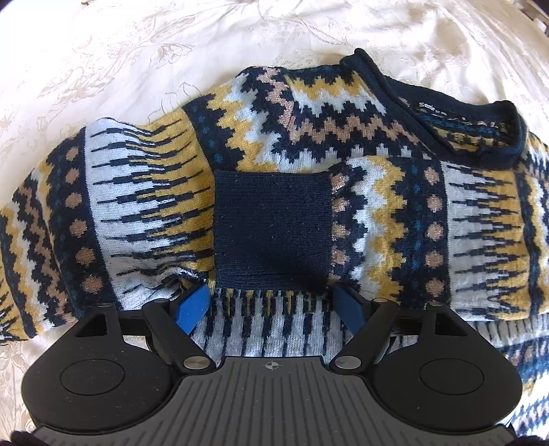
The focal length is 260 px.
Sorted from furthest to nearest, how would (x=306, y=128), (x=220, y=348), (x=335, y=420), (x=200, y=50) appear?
(x=200, y=50) → (x=306, y=128) → (x=220, y=348) → (x=335, y=420)

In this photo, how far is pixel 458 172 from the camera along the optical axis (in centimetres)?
13.3

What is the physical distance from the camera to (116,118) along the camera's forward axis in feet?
0.553

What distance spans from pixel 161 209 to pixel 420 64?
25.8cm

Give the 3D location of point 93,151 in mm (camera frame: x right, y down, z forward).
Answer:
(-111, -49, 126)

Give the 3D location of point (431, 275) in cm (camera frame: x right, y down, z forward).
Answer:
(8.9, 2.6, 12.1)

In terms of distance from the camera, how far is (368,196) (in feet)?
0.432

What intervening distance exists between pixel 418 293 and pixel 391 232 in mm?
37

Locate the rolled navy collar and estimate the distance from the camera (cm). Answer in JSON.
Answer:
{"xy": [377, 75], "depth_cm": 15.5}

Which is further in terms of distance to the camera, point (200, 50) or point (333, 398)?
point (200, 50)

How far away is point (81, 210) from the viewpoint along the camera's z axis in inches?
4.60

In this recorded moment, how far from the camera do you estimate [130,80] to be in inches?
7.15

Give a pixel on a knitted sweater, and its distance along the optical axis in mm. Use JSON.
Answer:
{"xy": [309, 113], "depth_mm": 148}

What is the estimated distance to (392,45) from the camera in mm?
189

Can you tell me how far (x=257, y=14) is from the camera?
8.10 inches

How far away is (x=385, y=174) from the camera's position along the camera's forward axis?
0.134 m

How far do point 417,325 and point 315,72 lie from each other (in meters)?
0.167

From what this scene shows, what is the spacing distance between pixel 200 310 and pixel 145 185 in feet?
0.257

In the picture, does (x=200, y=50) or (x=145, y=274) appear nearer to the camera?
(x=145, y=274)
